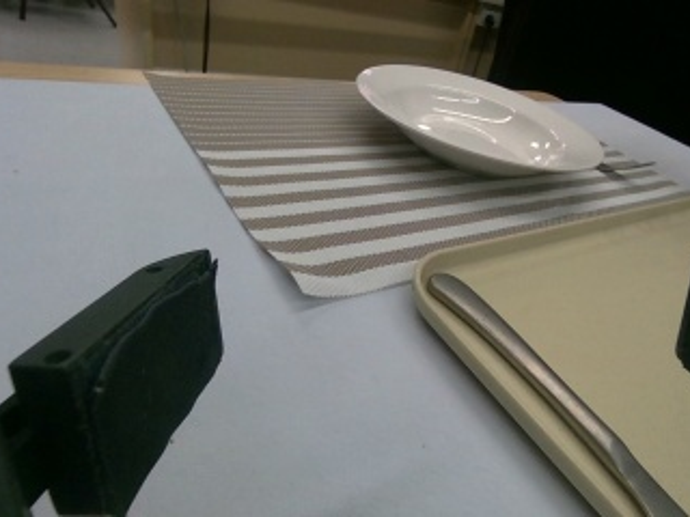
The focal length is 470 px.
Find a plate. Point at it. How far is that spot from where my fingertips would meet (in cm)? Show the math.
Where the fingertips would meet: at (440, 266), depth ≈ 11.2 cm
Plate: at (481, 119), depth ≈ 45.8 cm
Ahead = object depth − fingertip depth = 45.8 − 11.2 = 34.6 cm
Right of the fingertips ≈ 7.1 cm
Down from the fingertips ≈ -13.8 cm
Distance = √(ahead² + right² + down²) = √(34.6² + 7.1² + (-13.8)²) = 37.9 cm
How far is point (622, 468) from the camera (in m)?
0.163
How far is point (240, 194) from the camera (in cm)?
26.4
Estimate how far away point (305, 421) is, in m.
0.160
